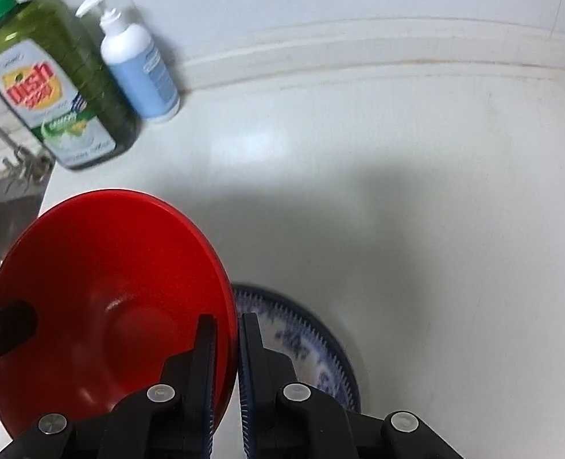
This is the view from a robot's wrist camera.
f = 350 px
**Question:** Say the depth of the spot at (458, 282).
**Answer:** 276 millimeters

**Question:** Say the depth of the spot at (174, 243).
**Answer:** 141 millimeters

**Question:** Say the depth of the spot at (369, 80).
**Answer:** 404 millimeters

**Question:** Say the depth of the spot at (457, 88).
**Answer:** 384 millimeters

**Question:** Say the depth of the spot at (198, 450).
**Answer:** 64 millimeters

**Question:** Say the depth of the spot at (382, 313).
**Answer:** 273 millimeters

